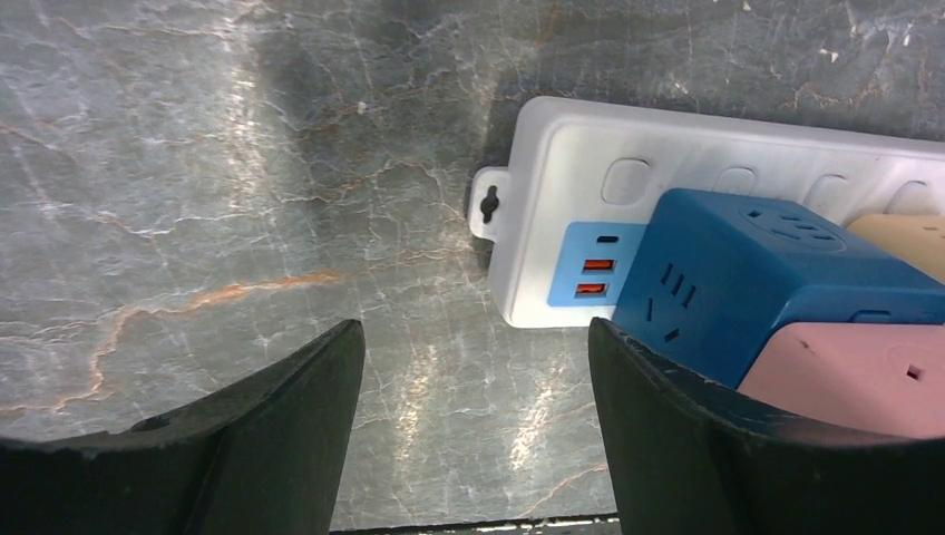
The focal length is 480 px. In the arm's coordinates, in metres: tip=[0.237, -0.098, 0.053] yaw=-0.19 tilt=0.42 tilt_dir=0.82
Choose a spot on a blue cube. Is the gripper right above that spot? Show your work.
Blue cube: pixel (758, 279)
Where the gripper would land: (447, 257)
Gap right in the picture ≈ 0.066 m
Gap up in the picture ≈ 0.028 m, after correcting for the viewing angle (in raw pixels, the point is below the landing spot)
Picture right, in the arm's axes = (cos(yaw), sin(yaw)) = (cos(-0.19), sin(-0.19)) = (0.982, -0.189)
Picture up, in the arm's axes = (-sin(yaw), cos(yaw)) = (0.189, 0.982)
Move = gap right * picture right + gap up * picture up = 0.066 * (0.982, -0.189) + 0.028 * (0.189, 0.982) = (0.070, 0.015) m
Target = tip + move = (0.237, -0.098) + (0.070, 0.015) = (0.307, -0.083) m
Length of the move = sqrt(0.070^2 + 0.015^2) = 0.072 m
Lined up (within 0.02 m)? 0.072 >= 0.02, so no
